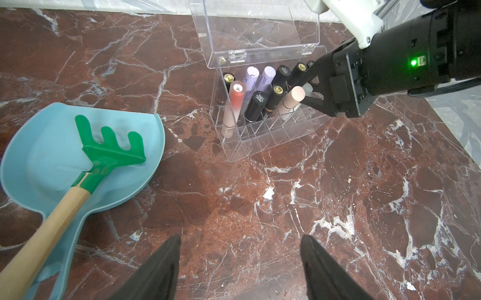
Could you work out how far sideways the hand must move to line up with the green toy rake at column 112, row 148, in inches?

left 6.0

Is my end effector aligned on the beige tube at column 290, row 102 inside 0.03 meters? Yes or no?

no

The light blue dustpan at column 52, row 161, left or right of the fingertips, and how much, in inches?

left 8.5

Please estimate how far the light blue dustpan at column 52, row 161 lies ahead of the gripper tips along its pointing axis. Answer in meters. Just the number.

0.105

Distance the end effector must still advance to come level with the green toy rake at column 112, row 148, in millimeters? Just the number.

118

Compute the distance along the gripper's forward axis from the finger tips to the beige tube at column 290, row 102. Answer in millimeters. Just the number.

170

